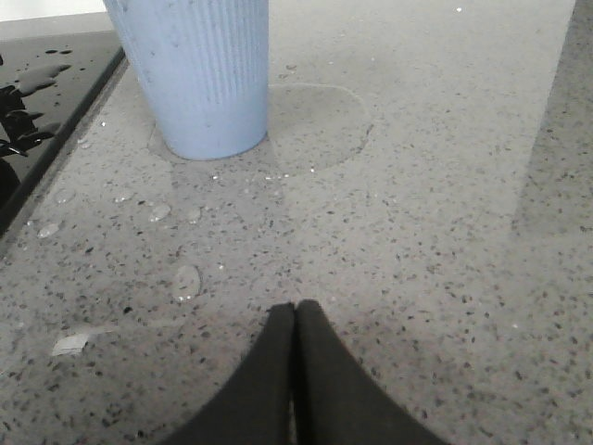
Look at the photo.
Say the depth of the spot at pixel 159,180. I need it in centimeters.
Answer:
22.8 cm
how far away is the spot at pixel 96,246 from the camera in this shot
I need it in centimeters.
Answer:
19.2 cm
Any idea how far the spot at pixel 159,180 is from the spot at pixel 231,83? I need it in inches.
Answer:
2.6 in
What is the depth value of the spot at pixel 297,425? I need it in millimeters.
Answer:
89 mm
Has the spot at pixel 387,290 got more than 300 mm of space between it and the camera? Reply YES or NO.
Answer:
NO
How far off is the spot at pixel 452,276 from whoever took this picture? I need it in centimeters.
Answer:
16.5 cm
